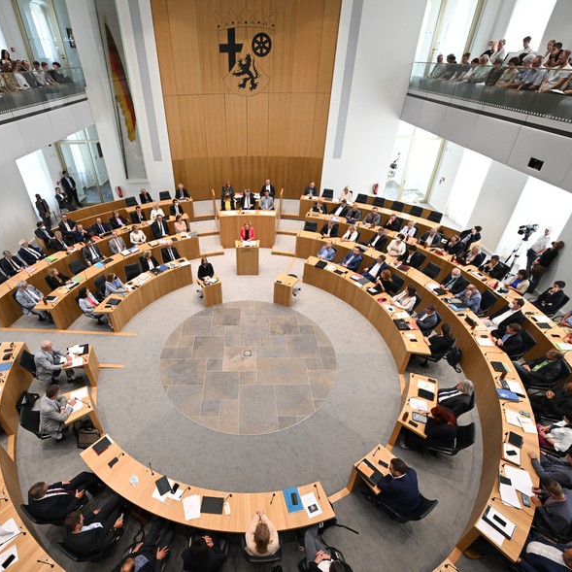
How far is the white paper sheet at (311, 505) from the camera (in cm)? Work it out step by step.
Edge pixels: (305, 494), (316, 516)
Actual size ≈ 31.5 cm
Size in pixels = √((316 - 305)² + (516 - 494)²) = 25 px
Focal length ≈ 340 px
Depth = focal length · actual size / size in pixels = 340 · 31.5 / 25 = 428.4 cm
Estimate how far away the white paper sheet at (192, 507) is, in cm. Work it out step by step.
Edge pixels: (191, 495), (191, 520)
Actual size ≈ 32.1 cm
Size in pixels = 520 - 495 = 25 px
Depth = focal length · actual size / size in pixels = 340 · 32.1 / 25 = 436.6 cm
